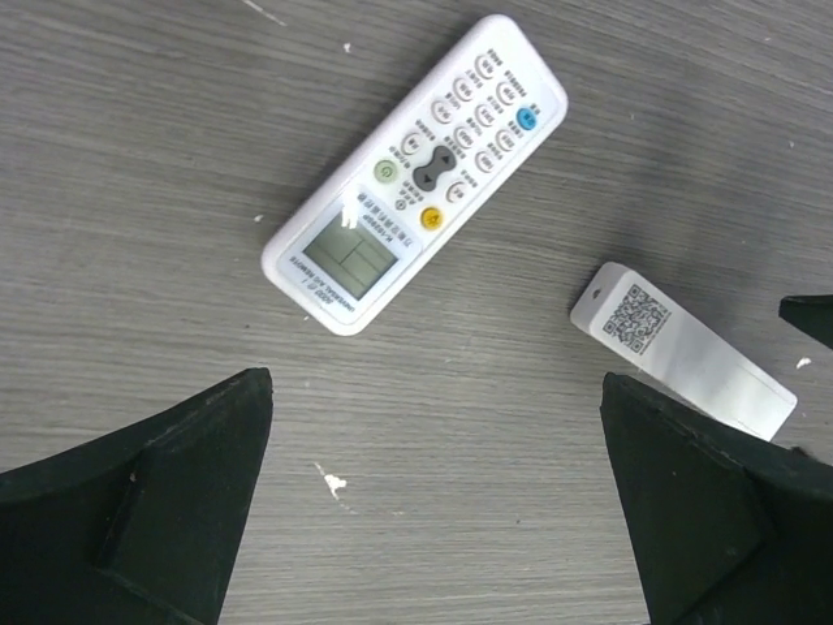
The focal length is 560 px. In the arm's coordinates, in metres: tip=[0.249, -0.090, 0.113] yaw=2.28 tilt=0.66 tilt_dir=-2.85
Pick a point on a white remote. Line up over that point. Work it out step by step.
White remote: at (480, 111)
Where the gripper would land: (376, 308)
Offset right in the image: about 0.040 m
Offset up in the image: about 0.073 m
Image right, in the arm's axes = (cos(yaw), sin(yaw)) = (cos(2.28), sin(2.28)) = (-0.651, 0.759)
Image up, in the arm's axes = (-sin(yaw), cos(yaw)) = (-0.759, -0.651)
Move = offset right * image right + offset up * image up = 0.040 * (-0.651, 0.759) + 0.073 * (-0.759, -0.651) = (-0.081, -0.017) m
Target = tip + move = (0.249, -0.090) + (-0.081, -0.017) = (0.168, -0.107) m
Distance to move = sqrt((-0.081)^2 + (-0.017)^2) = 0.083 m
Lined up already (within 0.02 m)? 0.083 >= 0.02, so no
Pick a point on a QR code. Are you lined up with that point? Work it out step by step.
QR code: at (634, 324)
Where the gripper would land: (376, 308)
Offset right in the image: about 0.121 m
Offset up in the image: about -0.018 m
Image right, in the arm's axes = (cos(yaw), sin(yaw)) = (cos(2.28), sin(2.28)) = (-0.651, 0.759)
Image up, in the arm's axes = (-sin(yaw), cos(yaw)) = (-0.759, -0.651)
Move = offset right * image right + offset up * image up = 0.121 * (-0.651, 0.759) + (-0.018) * (-0.759, -0.651) = (-0.065, 0.104) m
Target = tip + move = (0.249, -0.090) + (-0.065, 0.104) = (0.184, 0.014) m
Distance to move = sqrt((-0.065)^2 + 0.104^2) = 0.123 m
Lined up (within 0.02 m)? 0.123 >= 0.02, so no
